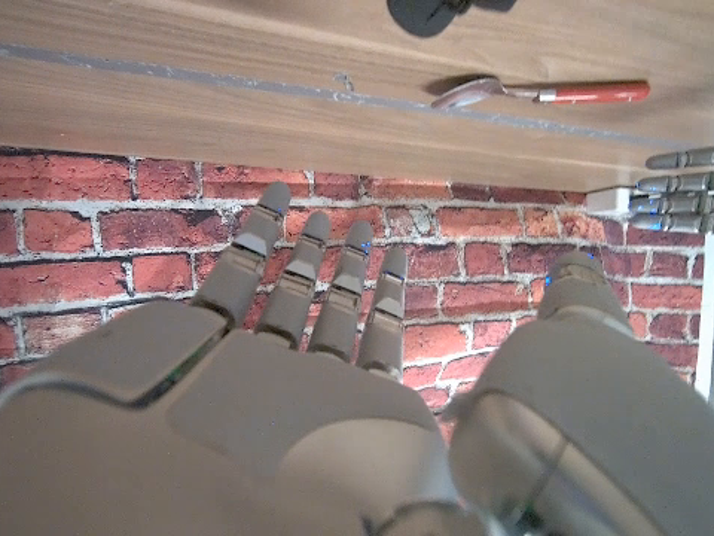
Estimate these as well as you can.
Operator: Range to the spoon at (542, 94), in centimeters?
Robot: 30.5cm
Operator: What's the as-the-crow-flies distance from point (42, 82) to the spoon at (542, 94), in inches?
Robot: 17.4in
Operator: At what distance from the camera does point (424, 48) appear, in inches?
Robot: 10.0in
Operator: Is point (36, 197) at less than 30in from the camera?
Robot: yes
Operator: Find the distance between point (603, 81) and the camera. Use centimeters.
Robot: 30.1cm
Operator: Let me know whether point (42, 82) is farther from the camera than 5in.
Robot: yes
